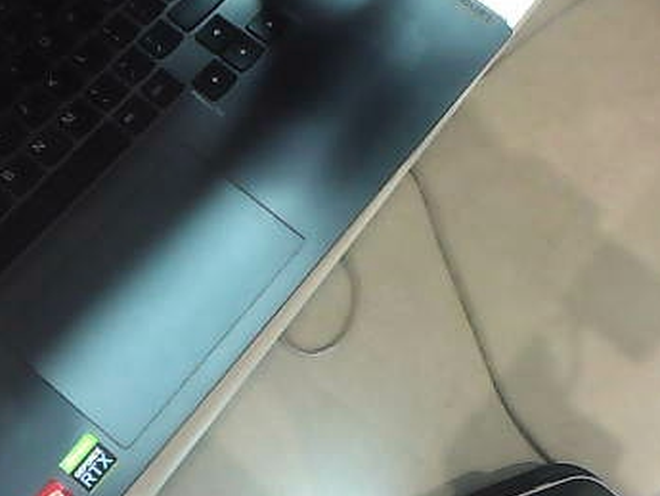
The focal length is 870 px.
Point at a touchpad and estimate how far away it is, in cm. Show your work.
Pixel: (144, 284)
Opposite edges: (52, 386), (226, 183)
Apparent span = √((226 − 52)² + (386 − 183)²) = 267 px
True span ≈ 11.8 cm
Distance = focal length × true span ÷ apparent span = 870 × 11.8 ÷ 267 = 38.4 cm
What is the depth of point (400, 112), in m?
0.427
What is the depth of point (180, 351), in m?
0.378
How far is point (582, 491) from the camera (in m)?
1.006
